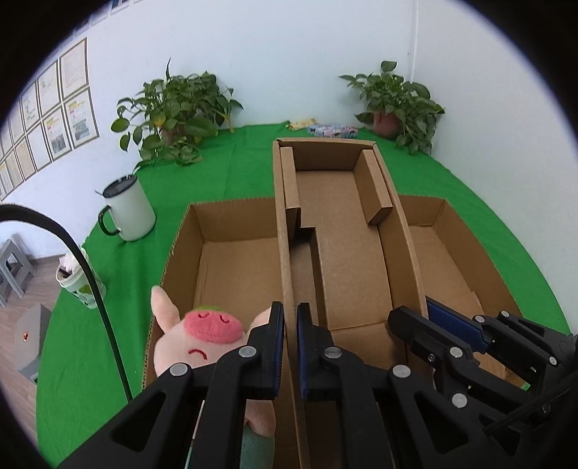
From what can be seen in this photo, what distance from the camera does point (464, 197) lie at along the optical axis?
537mm

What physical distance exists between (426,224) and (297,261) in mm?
350

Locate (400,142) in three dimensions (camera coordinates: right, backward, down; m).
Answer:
(0.441, -0.746, -0.435)

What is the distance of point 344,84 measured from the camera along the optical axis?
811mm

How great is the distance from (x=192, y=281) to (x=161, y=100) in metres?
0.793

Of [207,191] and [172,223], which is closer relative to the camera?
[172,223]

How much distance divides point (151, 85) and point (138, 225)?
0.706 m

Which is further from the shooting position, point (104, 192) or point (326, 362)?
point (104, 192)

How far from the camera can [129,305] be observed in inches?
9.89

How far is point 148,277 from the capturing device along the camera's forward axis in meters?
0.289

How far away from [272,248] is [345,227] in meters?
0.195

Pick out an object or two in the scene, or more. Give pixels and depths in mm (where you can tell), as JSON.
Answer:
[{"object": "pink plush pig", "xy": [202, 343], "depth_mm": 135}, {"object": "white mug", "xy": [127, 209], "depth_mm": 311}, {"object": "paper cup", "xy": [77, 284]}, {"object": "narrow cardboard tray", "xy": [346, 231], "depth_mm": 149}]

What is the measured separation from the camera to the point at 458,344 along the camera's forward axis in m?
0.067

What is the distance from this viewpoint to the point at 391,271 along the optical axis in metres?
0.136

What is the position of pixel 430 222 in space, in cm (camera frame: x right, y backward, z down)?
(27.3, -37.5, -5.6)

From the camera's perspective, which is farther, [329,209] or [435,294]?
[435,294]

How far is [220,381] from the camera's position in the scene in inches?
2.29

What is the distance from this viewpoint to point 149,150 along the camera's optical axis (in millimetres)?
645
